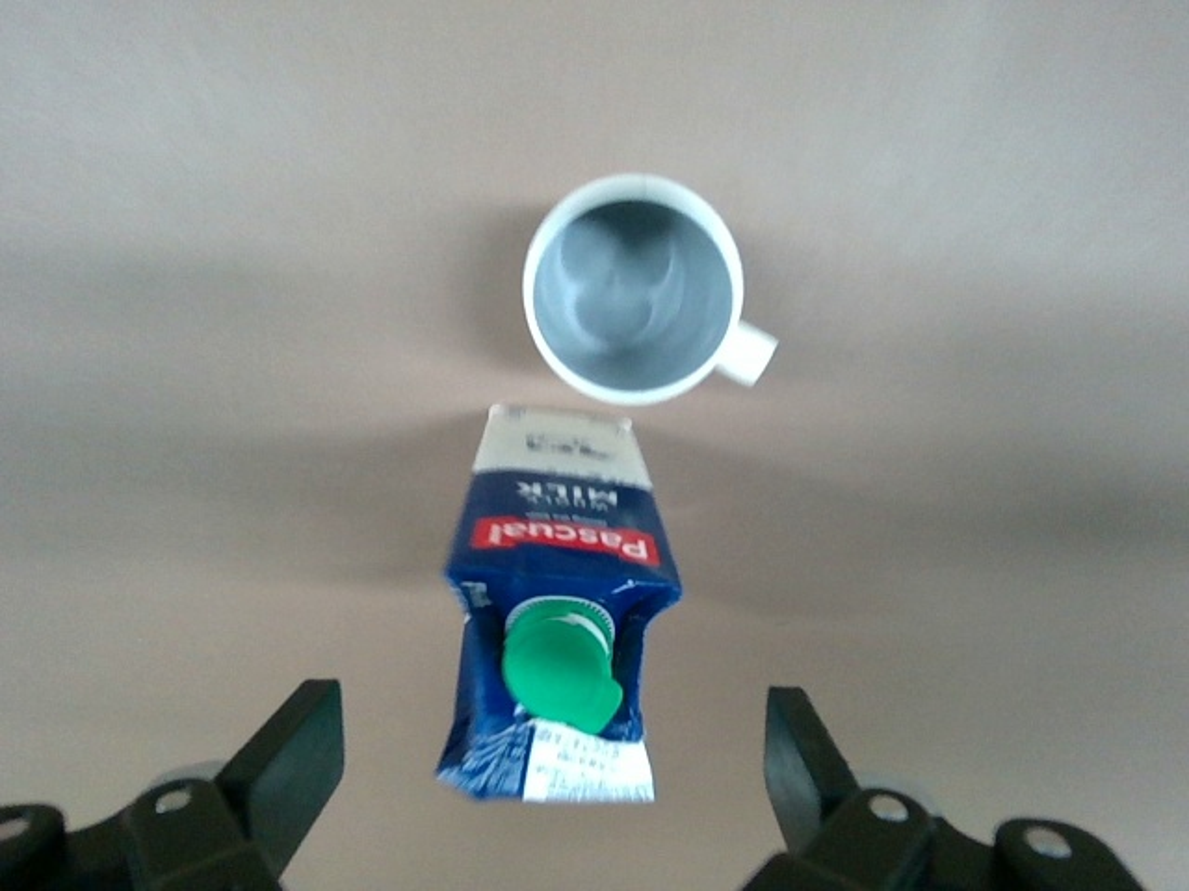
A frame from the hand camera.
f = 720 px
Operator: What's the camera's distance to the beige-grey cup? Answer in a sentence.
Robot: The z-distance from the camera to the beige-grey cup is 362mm.
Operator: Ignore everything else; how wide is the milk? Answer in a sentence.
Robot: The width of the milk is 61mm.
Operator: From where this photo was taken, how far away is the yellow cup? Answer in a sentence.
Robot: I'd need a view that shows the yellow cup, and this one doesn't.
